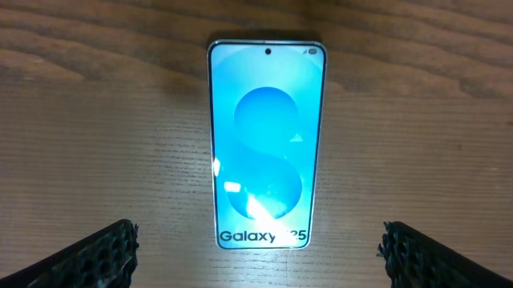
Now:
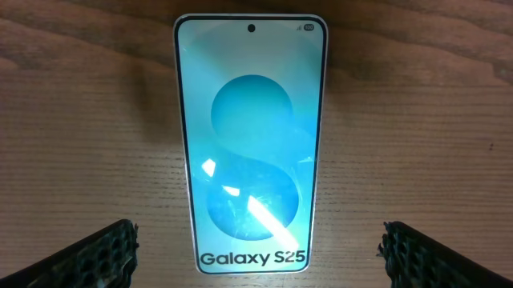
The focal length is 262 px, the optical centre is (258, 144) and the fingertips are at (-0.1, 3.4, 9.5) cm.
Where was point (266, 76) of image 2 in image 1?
[278, 88]
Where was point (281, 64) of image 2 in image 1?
[290, 79]
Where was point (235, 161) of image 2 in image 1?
[251, 155]
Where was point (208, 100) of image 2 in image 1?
[232, 106]
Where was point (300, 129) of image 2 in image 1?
[304, 131]
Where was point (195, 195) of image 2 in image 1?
[219, 182]
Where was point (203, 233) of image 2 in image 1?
[223, 214]
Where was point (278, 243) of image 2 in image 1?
[284, 224]
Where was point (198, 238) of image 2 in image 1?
[219, 218]
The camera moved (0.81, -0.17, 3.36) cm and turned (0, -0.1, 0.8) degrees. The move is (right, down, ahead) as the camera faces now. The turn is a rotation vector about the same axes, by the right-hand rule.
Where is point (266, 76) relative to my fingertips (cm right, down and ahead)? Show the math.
Same point in image 1: (278, 88)
Lens distortion: small
With the camera's turn undone = (278, 88) rotated by (0, 0.1, -0.8) degrees = (278, 88)
Parallax in x = 278 − 266 = 12 px
Pixels from centre = 278 − 258 = 20 px
Depth = (focal length × move right − pixels from centre × move ahead) / parallax = (262 × 0.81 − 20 × 3.36) / 12 = (212.22 − 67.2) / 12 = 145.02 / 12 = 12.1 cm
Right of the camera = (x − centre x) × depth / focal length = (266 − 258) × 12.1 / 262 = 0.4 cm
Down from the camera = (y − centre y) × depth / focal length = (76 − 144) × 12.1 / 262 = -3.1 cm
Offset = (right, down, depth) − fingertips = (0.4, -3.1, 12.1) − (-0.1, 3.4, 9.5) = (0.5, -6.5, 2.6) cm
Between the fingers? no
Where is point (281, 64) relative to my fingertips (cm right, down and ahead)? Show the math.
Same point in image 1: (290, 79)
Lens distortion: small
With the camera's turn undone = (290, 79) rotated by (0, 0.1, -0.8) degrees = (290, 79)
Parallax in y = 79 − 64 = 15 px
Pixels from centre = 79 − 144 = -65 px
Depth = (focal length × move down − pixels from centre × move ahead) / parallax = (262 × (-0.17) − (-65) × 3.36) / 15 = (-44.54 − (-218.4)) / 15 = 173.86 / 15 = 11.6 cm
Right of the camera = (x − centre x) × depth / focal length = (281 − 258) × 11.6 / 262 = 1.0 cm
Down from the camera = (y − centre y) × depth / focal length = (64 − 144) × 11.6 / 262 = -3.5 cm
Offset = (right, down, depth) − fingertips = (1.0, -3.5, 11.6) − (-0.1, 3.4, 9.5) = (1.1, -6.9, 2.1) cm
Between the fingers? no
